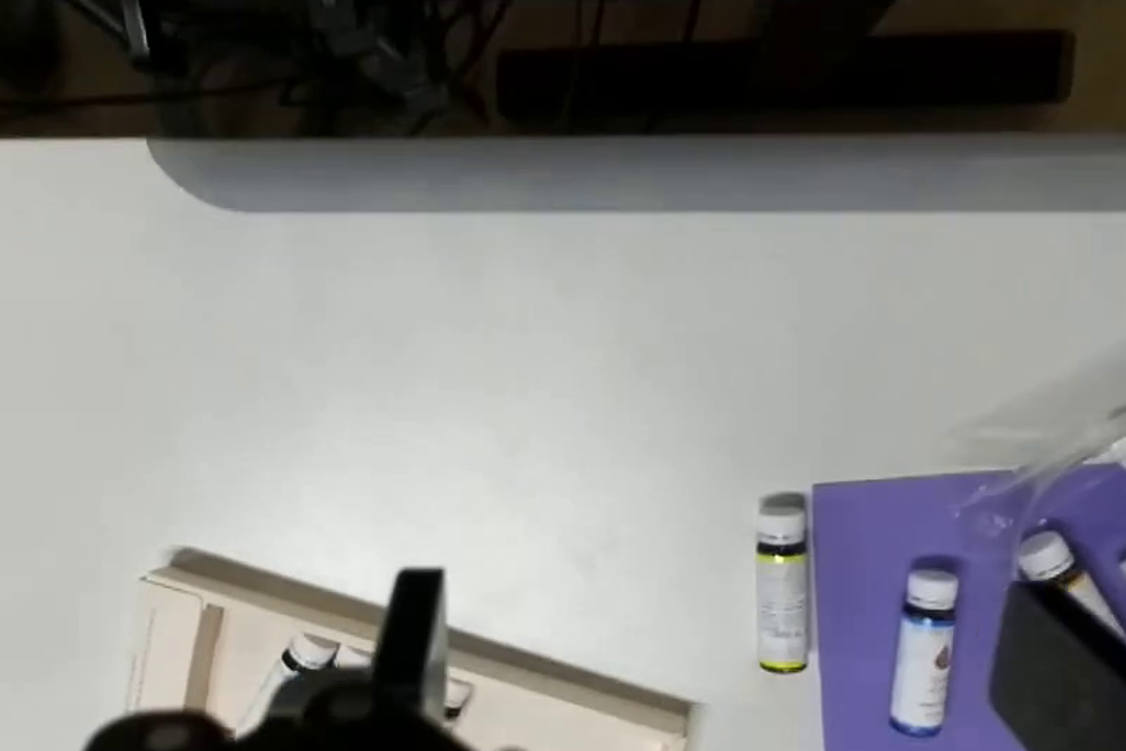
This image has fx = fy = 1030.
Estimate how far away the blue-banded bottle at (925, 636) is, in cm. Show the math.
Actual size ≈ 8.1 cm
Edges: (914, 734), (934, 566)
Size in pixels = √((934 - 914)² + (734 - 566)²) = 169 px
Depth = focal length × actual size / size in pixels = 1030 × 8.1 / 169 = 49.4 cm
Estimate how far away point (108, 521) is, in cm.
54.6
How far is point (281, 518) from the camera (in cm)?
53.1
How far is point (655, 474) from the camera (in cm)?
50.2
